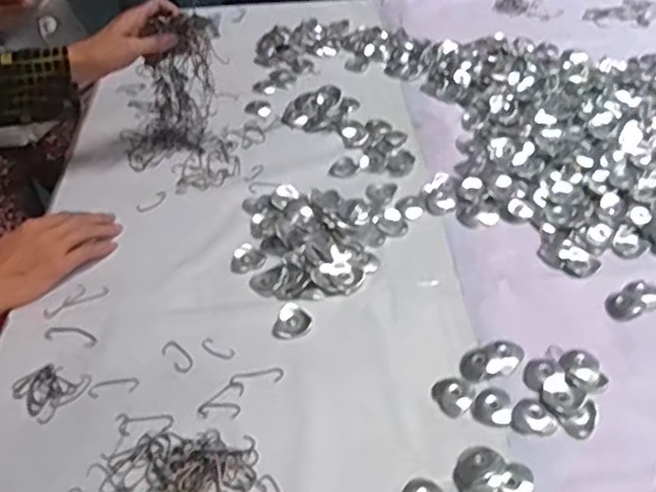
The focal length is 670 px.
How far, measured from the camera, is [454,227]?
74.7cm

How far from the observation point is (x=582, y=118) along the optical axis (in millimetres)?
848

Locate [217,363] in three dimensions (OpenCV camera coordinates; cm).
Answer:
(-10.1, 10.8, 63.3)

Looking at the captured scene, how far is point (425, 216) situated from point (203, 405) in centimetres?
32.5

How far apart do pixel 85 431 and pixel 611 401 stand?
17.62 inches

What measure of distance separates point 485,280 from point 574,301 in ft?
0.29

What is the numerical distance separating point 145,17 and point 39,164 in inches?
18.27

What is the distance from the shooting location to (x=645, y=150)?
2.512 feet

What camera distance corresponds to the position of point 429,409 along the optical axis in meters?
0.57

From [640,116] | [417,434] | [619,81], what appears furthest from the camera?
[619,81]

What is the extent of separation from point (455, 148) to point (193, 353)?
425mm

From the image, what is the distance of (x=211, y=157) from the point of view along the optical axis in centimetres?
88.3

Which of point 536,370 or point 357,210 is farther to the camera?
point 357,210

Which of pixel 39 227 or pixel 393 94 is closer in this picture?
pixel 39 227

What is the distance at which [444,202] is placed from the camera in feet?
2.55

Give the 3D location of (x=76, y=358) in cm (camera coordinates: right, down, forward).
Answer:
(-23.3, 10.4, 65.3)

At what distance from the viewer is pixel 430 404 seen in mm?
578

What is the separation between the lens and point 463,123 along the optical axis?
0.91 metres

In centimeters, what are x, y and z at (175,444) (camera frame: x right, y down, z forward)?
(-12.4, 16.3, 57.0)

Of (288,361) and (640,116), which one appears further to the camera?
(640,116)

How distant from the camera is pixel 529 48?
103.4cm

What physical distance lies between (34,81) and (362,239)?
41.3 cm

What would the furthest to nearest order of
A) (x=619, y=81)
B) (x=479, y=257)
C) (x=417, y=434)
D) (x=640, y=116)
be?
1. (x=619, y=81)
2. (x=640, y=116)
3. (x=479, y=257)
4. (x=417, y=434)
